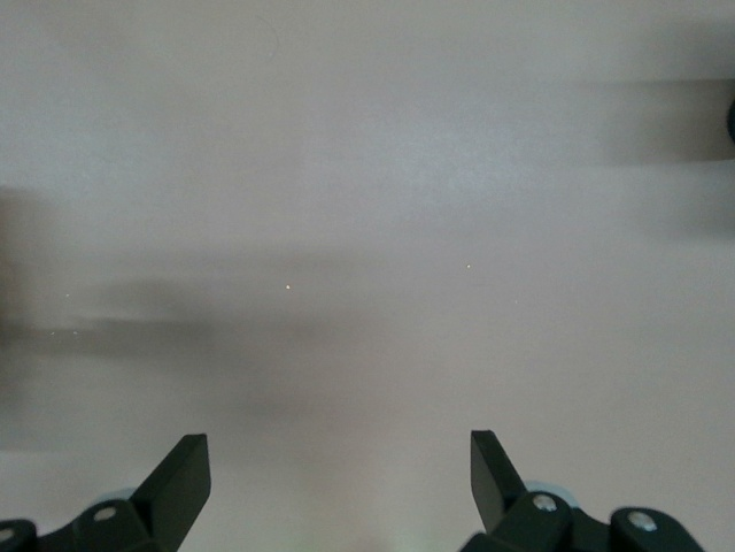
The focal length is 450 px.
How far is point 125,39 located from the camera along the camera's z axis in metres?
0.562

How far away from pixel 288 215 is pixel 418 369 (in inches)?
10.97

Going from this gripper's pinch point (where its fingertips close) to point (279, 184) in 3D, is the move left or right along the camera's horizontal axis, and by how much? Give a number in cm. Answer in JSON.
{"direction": "left", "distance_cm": 10.9}

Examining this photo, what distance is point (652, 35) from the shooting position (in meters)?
0.542

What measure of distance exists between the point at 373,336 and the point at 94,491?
1.638 ft

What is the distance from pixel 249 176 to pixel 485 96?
0.321 m

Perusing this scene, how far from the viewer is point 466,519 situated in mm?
667

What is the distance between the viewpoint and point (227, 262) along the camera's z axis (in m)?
0.609

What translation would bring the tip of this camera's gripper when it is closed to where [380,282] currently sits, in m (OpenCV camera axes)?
(0.025, -0.054, 0.444)

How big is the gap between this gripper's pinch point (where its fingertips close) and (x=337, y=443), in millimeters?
523

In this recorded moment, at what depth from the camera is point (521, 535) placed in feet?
0.322

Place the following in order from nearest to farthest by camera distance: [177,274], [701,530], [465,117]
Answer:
[465,117], [177,274], [701,530]

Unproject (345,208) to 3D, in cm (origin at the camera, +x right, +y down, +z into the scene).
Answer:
(-3.4, -9.2, 59.2)

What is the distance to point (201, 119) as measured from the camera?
57.7cm

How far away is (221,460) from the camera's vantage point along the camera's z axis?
0.662m

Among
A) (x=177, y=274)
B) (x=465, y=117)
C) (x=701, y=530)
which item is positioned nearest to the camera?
(x=465, y=117)

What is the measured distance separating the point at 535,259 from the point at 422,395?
245 millimetres

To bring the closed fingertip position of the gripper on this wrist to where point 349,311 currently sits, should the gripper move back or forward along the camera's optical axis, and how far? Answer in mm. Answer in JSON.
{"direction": "forward", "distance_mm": 452}

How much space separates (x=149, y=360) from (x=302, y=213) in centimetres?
31.0

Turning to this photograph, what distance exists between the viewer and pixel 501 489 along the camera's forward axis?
4.61 inches

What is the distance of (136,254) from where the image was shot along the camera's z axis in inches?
24.07

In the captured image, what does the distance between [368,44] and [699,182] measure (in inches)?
18.20

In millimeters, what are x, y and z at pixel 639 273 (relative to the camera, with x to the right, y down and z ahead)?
(362, -6, 594)

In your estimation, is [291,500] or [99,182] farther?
[291,500]

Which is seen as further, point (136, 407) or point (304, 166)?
point (136, 407)

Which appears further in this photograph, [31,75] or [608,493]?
[608,493]

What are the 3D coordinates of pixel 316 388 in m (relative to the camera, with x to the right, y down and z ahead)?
(-0.077, 0.158, 0.637)
